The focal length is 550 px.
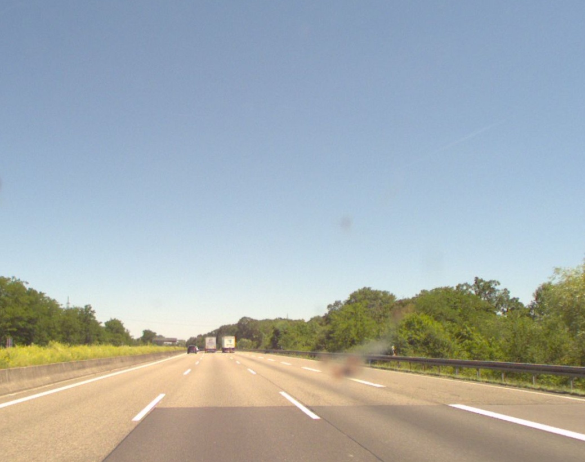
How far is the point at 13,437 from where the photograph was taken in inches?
320

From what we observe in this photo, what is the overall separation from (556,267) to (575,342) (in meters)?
5.77

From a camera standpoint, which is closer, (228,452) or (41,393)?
(228,452)

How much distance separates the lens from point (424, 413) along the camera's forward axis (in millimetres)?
11743

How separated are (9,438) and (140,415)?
331 centimetres

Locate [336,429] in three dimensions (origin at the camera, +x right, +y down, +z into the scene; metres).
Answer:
(0.72, 3.46, 9.42)

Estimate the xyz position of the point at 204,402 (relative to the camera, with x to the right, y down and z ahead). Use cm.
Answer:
(-239, 441, 1364)

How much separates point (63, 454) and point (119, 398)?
8.20 meters

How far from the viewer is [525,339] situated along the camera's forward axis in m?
24.4

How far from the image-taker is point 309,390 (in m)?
17.5

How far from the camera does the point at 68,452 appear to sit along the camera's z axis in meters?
6.93

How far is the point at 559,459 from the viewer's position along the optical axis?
7.24 m

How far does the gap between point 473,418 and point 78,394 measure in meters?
11.4

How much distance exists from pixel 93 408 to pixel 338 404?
604 centimetres

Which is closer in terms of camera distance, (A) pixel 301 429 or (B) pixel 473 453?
(B) pixel 473 453

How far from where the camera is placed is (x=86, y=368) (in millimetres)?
27468

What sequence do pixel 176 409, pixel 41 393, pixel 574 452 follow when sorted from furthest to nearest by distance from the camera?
pixel 41 393
pixel 176 409
pixel 574 452

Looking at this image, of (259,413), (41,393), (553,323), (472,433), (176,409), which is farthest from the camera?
(553,323)

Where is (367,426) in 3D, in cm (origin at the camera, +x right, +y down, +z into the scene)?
(130, 348, 969)

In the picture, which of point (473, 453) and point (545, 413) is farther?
point (545, 413)

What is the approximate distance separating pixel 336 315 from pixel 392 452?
49945 millimetres

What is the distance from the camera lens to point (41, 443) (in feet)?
24.8

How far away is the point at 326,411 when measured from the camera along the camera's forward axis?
11986 mm
